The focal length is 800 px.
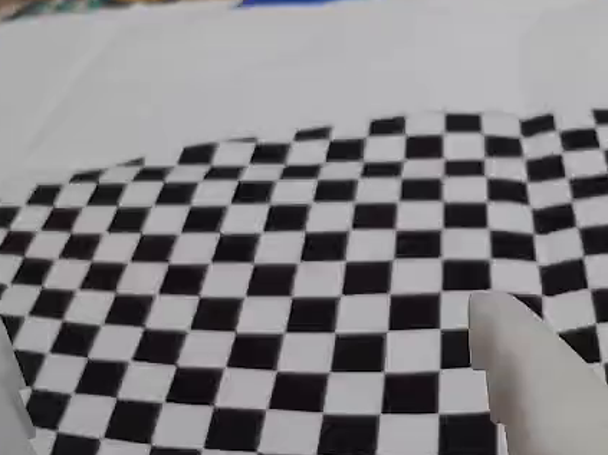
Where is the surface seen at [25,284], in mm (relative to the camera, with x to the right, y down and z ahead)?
(-134, 29, 347)

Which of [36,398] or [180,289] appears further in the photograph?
[180,289]

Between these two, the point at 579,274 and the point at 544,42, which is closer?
the point at 579,274

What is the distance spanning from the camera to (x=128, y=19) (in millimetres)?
592

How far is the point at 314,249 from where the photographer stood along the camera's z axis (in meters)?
0.341

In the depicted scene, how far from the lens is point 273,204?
1.214ft

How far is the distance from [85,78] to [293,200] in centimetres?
22.6

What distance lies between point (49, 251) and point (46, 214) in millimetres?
32

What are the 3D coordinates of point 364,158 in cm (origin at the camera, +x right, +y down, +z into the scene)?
(3.0, -3.5, 39.6)

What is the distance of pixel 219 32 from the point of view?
54.4cm

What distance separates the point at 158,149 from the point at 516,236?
203mm

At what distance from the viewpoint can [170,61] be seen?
0.517 m

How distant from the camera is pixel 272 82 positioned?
47.3 centimetres

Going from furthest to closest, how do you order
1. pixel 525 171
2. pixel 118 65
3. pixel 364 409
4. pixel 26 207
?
pixel 118 65 > pixel 26 207 > pixel 525 171 > pixel 364 409

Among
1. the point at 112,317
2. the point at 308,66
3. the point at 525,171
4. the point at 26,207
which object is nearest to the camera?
the point at 112,317

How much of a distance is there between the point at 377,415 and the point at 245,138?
206 mm

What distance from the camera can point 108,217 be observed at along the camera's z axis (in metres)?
0.382

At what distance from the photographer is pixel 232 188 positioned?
0.385m

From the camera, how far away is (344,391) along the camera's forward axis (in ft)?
0.912

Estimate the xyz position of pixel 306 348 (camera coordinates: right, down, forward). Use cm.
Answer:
(0.1, 4.6, 29.7)

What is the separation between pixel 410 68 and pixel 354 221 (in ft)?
0.498

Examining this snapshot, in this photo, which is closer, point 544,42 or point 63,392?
point 63,392

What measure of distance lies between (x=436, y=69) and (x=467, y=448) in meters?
0.270
